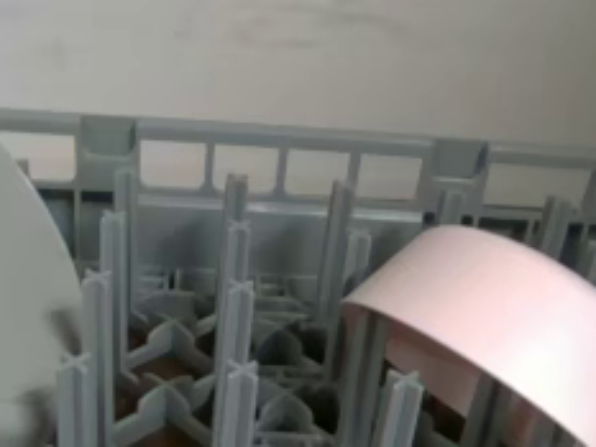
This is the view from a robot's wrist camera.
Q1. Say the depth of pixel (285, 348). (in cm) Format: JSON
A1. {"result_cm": 41.7}

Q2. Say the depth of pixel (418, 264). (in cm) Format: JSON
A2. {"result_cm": 30.5}

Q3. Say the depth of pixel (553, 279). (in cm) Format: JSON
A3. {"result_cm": 28.9}

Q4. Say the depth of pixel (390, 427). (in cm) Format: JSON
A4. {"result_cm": 27.5}

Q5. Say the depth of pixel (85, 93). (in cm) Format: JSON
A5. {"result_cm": 56.9}

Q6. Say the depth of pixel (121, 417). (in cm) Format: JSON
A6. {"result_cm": 36.4}

